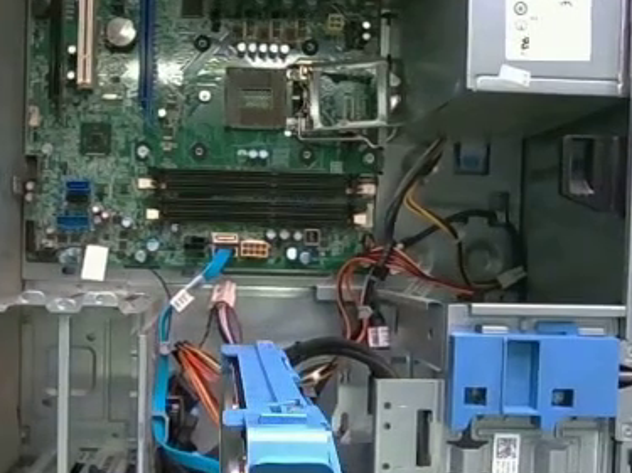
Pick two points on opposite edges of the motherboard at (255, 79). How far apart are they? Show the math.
Actual size ~ 24.9 cm
Edge pixels: (29, 74), (394, 83)
Apparent size = sqrt((394 - 29)**2 + (83 - 74)**2) = 365 px
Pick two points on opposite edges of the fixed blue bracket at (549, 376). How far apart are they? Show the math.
Actual size ~ 8.1 cm
Edge pixels: (450, 378), (616, 375)
Apparent size = sqrt((616 - 450)**2 + (378 - 375)**2) = 166 px
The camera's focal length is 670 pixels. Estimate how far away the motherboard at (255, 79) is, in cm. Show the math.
Depth = focal length * actual size / apparent size = 670 * 24.9 / 365 = 45.7 cm
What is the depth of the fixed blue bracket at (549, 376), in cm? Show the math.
Depth = focal length * actual size / apparent size = 670 * 8.1 / 166 = 32.7 cm
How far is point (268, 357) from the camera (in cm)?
24.5
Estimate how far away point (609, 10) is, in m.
0.325
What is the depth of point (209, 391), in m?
0.418
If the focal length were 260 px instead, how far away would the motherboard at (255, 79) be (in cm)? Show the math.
Depth = focal length * actual size / apparent size = 260 * 24.9 / 365 = 17.7 cm
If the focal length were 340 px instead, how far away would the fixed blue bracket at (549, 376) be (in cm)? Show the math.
Depth = focal length * actual size / apparent size = 340 * 8.1 / 166 = 16.6 cm
